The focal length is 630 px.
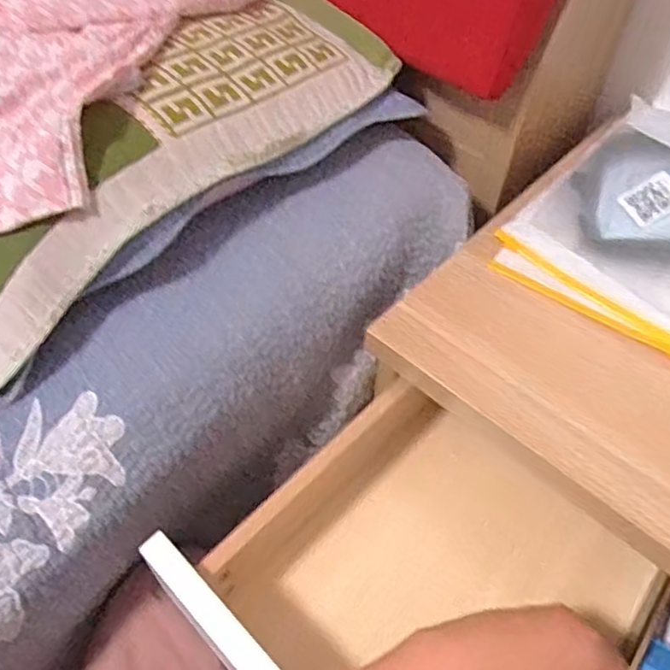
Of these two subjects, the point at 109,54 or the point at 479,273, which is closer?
the point at 109,54

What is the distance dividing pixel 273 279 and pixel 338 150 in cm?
14.8

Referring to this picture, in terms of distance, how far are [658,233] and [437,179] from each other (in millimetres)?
178

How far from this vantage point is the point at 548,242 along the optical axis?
53.4cm

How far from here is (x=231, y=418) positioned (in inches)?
18.53

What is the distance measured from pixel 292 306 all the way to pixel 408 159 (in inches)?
7.37

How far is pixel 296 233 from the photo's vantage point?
0.511 meters

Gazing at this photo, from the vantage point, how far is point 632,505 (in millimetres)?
423

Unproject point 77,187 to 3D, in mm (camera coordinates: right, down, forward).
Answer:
(-179, -103, 422)

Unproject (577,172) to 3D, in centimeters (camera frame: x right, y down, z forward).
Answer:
(19.8, -13.4, 53.6)

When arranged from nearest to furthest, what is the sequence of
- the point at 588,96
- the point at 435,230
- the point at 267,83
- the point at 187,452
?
the point at 187,452, the point at 267,83, the point at 435,230, the point at 588,96

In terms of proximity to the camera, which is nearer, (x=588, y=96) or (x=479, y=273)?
(x=479, y=273)

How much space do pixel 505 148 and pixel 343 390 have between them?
0.886ft

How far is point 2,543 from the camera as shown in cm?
37.9

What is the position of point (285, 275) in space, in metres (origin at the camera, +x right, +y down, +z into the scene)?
(-0.039, -0.047, 0.491)

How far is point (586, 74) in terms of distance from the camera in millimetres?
624

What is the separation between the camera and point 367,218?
527 mm

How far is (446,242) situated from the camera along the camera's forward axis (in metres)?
0.565

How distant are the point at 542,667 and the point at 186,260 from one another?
0.358m

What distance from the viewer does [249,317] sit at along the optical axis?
1.542ft

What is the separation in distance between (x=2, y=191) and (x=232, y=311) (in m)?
0.182

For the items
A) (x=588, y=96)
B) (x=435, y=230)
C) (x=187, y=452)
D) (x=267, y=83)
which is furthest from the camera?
(x=588, y=96)

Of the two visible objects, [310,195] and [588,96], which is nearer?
[310,195]
